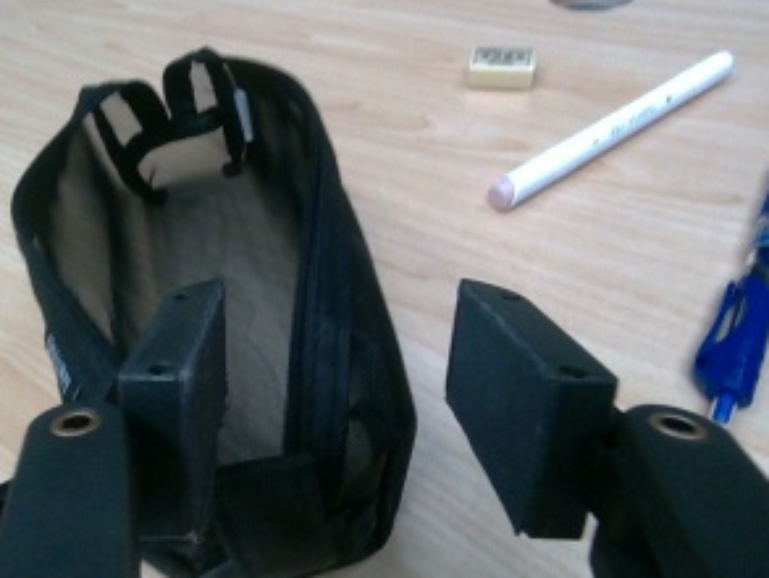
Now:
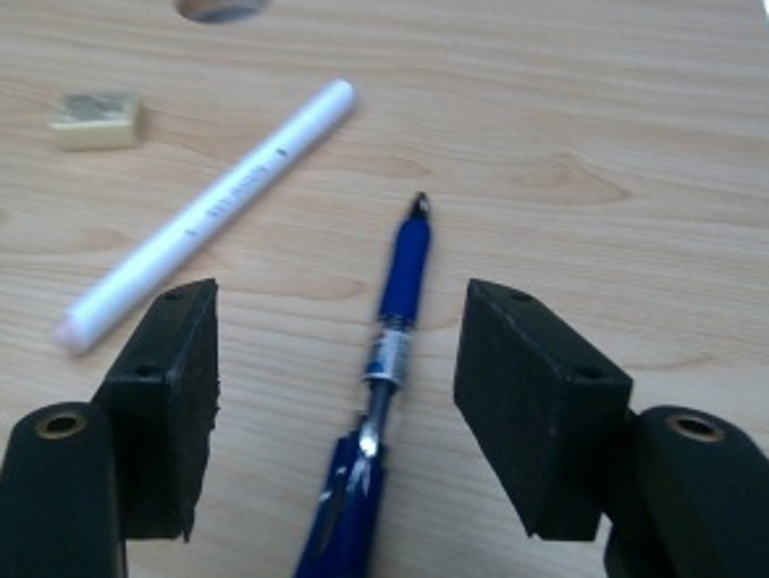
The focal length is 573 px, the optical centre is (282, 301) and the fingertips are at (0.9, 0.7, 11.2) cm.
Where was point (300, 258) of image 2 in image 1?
[681, 175]
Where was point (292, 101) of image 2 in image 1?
[663, 69]
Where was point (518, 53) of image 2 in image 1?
out of view
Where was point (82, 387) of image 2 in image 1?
[507, 228]
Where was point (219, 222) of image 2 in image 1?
[613, 141]
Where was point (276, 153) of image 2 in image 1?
[665, 100]
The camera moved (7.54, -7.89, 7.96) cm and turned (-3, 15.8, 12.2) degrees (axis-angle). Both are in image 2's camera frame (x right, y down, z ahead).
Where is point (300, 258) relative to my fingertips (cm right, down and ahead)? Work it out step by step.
Same point in image 1: (681, 175)
Lens distortion: small
Corrected for the turn = (681, 175) rotated by (3, -15.8, -12.2) degrees = (452, 104)
Parallax in y = 104 − 258 = -154 px
Pixels from centre = 104 − 301 = -197 px
Depth = (focal length × move down − pixels from centre × move ahead) ÷ parallax = (573 × (-7.89) − (-197) × 7.96) ÷ (-154) = (-4520.97 − (-1568.12)) ÷ (-154) = -2952.85 ÷ (-154) = 19.2 cm
Right of the camera = (x − centre x) × depth ÷ focal length = (300 − 282) × 19.2 ÷ 573 = 0.6 cm
Down from the camera = (y − centre y) × depth ÷ focal length = (258 − 301) × 19.2 ÷ 573 = -1.4 cm
From the fingertips = (right, down, depth) − fingertips = (0.6, -1.4, 19.2) − (0.9, 0.7, 11.2) = (-0.3, -2.1, 8.0) cm
Between the fingers? no
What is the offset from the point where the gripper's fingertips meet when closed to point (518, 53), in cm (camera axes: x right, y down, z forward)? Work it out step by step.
Same point in image 1: out of view, so can't triangulate
Depth ≈ 24.8 cm
Right of the camera = (x − centre x) × depth ÷ focal length = (518 − 282) × 24.8 ÷ 573 = 10.2 cm
Down from the camera = (y − centre y) × depth ÷ focal length = (53 − 301) × 24.8 ÷ 573 = -10.7 cm
From the fingertips = (right, down, depth) − fingertips = (10.2, -10.7, 24.8) − (0.9, 0.7, 11.2) = (9.3, -11.4, 13.6) cm
Between the fingers? no
